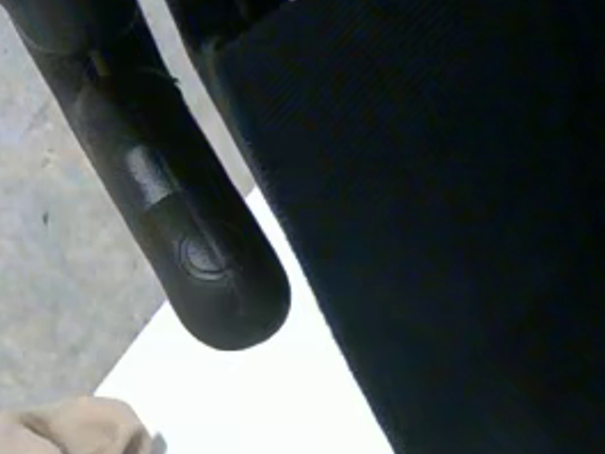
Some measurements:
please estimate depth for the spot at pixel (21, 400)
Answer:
67.5 cm
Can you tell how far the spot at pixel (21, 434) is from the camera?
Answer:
41.8 cm
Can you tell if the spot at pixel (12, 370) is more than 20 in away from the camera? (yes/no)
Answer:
yes
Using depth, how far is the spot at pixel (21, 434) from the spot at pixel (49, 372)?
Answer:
26.7 cm
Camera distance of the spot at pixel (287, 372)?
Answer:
43.6 cm
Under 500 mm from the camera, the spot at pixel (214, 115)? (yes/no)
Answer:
no
